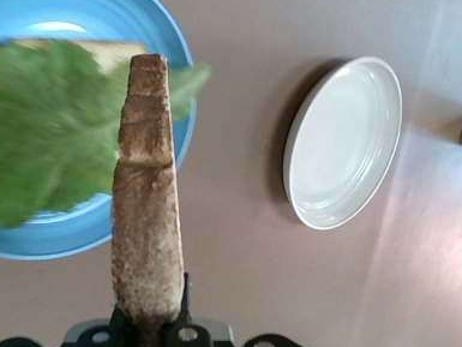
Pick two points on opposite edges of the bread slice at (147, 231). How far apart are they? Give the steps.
Real size ≈ 1.8 cm
Edge pixels: (113, 231), (179, 231)
Size in the image = 179 - 113 = 66 px
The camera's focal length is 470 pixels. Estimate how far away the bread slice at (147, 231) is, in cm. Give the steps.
Depth = focal length × real size / size in the image = 470 × 1.8 / 66 = 12.8 cm
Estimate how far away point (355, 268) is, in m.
0.67
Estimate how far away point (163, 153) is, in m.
0.14
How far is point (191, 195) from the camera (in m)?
0.43
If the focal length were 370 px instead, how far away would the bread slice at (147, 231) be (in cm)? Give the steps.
Depth = focal length × real size / size in the image = 370 × 1.8 / 66 = 10.1 cm
